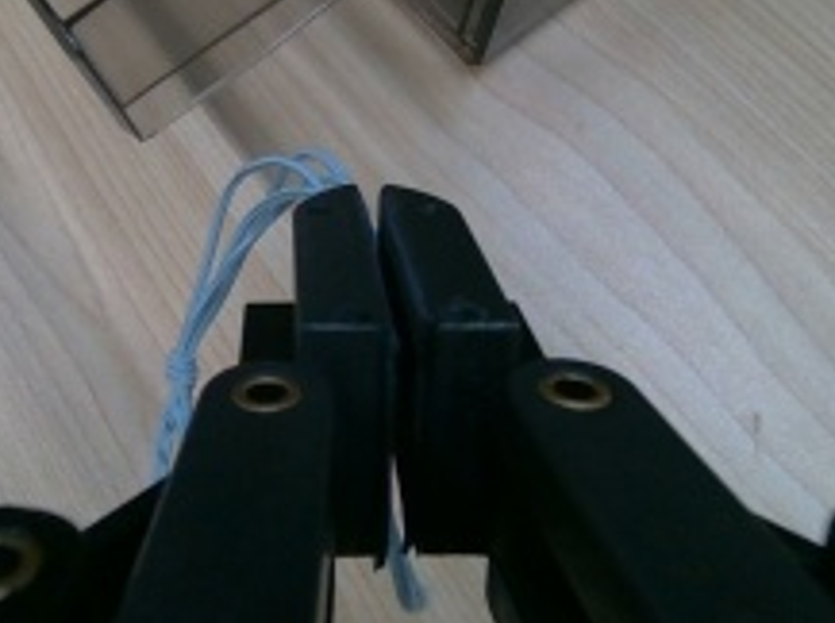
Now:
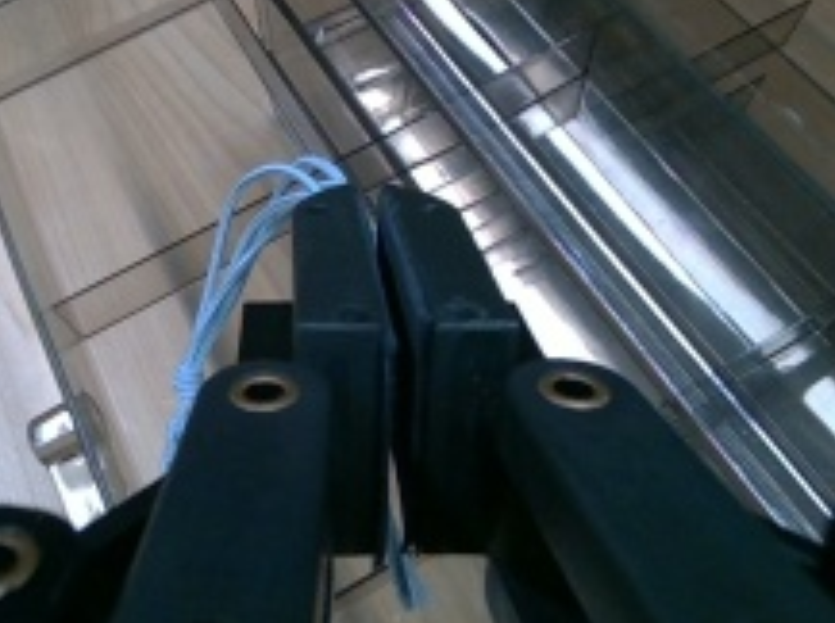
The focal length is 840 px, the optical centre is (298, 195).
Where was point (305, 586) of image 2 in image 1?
on the gripper
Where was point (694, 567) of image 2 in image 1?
on the gripper
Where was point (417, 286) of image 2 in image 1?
on the gripper
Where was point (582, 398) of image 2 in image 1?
on the gripper
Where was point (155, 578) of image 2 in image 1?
on the gripper
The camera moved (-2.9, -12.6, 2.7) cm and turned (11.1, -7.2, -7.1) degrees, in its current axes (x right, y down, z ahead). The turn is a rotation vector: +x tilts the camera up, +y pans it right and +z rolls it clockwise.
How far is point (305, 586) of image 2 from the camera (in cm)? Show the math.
Same point in image 1: it moves with the camera, so can't triangulate
Depth by eye ≈ 5.0 cm
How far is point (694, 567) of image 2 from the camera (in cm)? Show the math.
Same point in image 1: it moves with the camera, so can't triangulate
Depth by eye ≈ 5.1 cm
